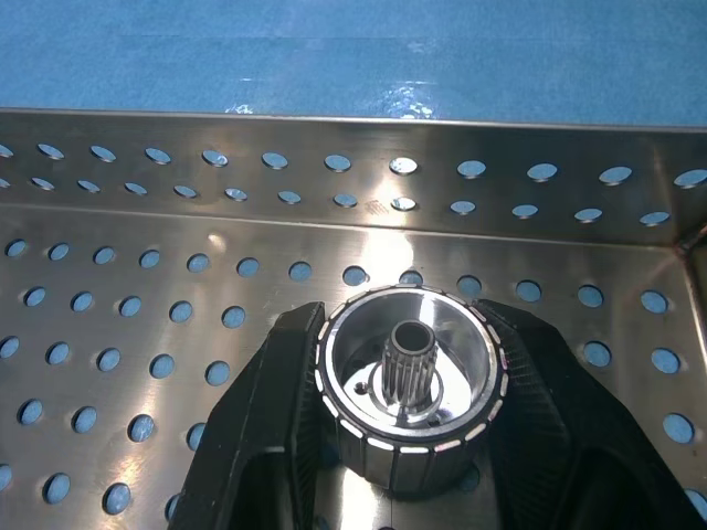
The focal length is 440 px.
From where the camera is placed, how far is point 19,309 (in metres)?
0.121

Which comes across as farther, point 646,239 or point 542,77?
point 542,77

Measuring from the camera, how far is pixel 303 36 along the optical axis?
0.565ft

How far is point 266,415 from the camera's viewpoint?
6.3 cm

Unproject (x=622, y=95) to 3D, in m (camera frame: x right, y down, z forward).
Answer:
(0.091, -0.057, 0.143)

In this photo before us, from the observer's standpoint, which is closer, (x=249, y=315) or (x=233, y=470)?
(x=233, y=470)

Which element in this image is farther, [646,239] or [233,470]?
[646,239]

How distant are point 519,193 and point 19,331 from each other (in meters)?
0.137

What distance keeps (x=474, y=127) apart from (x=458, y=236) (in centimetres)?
3.6

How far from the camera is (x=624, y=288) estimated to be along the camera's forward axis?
11.0 centimetres

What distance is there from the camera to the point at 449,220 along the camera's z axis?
0.392ft

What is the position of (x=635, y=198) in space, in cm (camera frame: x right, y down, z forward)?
(6.8, -1.6, 10.2)

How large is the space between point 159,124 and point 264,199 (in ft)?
0.107

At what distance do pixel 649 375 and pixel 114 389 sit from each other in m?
0.128

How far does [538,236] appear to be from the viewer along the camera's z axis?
119mm

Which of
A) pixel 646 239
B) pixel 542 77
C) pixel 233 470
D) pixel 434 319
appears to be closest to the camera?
pixel 233 470

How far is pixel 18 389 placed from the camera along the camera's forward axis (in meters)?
0.109

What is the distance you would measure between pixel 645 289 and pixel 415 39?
119 mm

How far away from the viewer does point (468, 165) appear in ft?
0.349

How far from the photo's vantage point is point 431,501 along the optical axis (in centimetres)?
8.7

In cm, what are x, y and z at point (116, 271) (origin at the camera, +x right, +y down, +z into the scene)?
(-6.7, 0.2, 12.5)

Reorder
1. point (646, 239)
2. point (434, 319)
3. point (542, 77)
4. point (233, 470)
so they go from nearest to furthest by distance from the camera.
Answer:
point (233, 470)
point (434, 319)
point (646, 239)
point (542, 77)

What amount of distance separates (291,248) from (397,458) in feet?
0.226
